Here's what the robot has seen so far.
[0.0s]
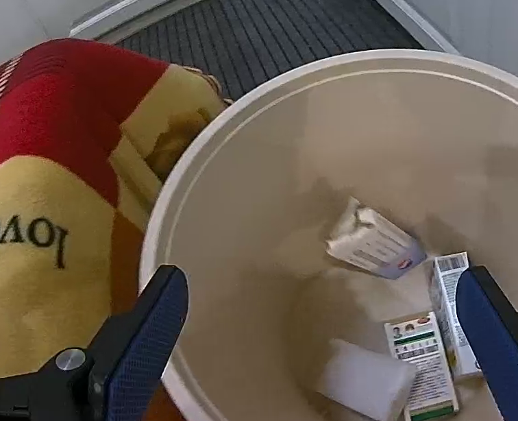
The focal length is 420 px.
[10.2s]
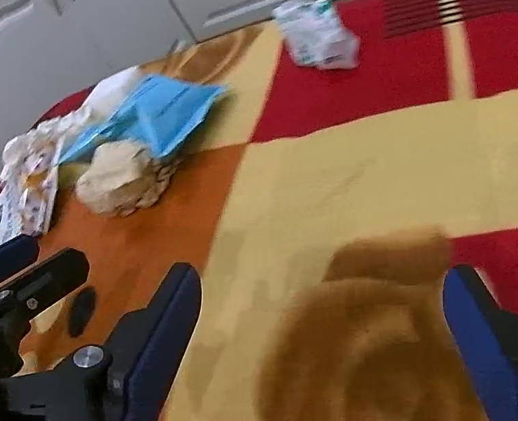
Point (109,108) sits 35.7 cm from the camera.
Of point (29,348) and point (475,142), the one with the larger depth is point (29,348).
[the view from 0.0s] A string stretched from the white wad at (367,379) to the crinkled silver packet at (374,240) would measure 13.1 cm.
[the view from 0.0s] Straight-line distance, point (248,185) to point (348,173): 8.5 cm.
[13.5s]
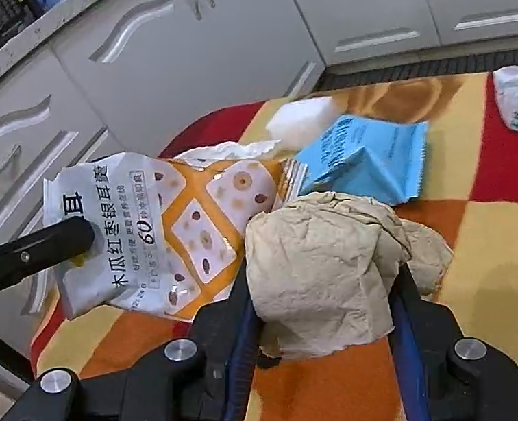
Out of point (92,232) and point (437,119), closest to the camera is point (92,232).
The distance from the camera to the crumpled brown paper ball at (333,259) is 9.3 cm.
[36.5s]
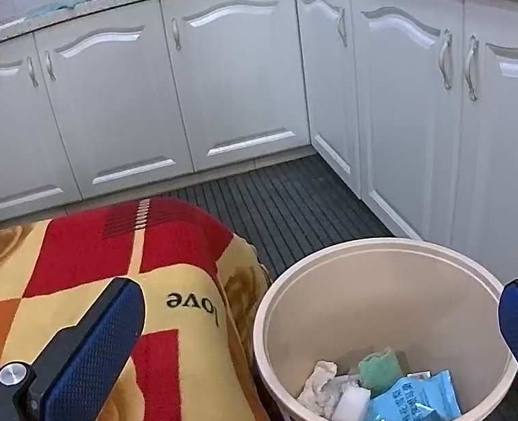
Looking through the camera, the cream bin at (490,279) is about 40.3 cm away.
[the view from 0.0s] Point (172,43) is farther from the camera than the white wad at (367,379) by 82.3 cm.
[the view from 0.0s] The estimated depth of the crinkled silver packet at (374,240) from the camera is 34.8 cm.
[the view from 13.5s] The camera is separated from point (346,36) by 139.4 cm.
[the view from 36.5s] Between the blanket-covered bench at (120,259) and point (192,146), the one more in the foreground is the blanket-covered bench at (120,259).
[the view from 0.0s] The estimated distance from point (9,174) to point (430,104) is 27.1 cm.
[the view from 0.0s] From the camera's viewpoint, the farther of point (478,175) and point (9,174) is point (478,175).
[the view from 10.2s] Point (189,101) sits 27.5 cm from the camera.
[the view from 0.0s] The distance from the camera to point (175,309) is 11.3 cm.
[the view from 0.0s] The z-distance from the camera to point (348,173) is 32.8 cm.
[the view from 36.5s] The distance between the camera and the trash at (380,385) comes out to 48.5 cm.
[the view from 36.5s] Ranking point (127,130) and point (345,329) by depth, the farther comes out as point (127,130).
